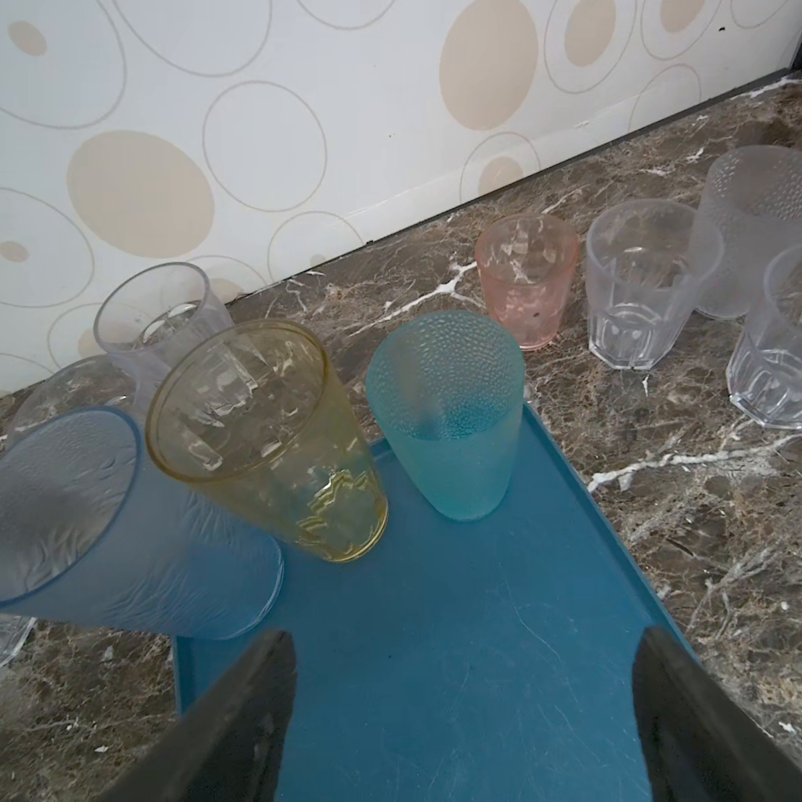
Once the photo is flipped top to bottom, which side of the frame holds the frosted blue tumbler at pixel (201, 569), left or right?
left
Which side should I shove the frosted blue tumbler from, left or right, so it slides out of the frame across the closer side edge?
right
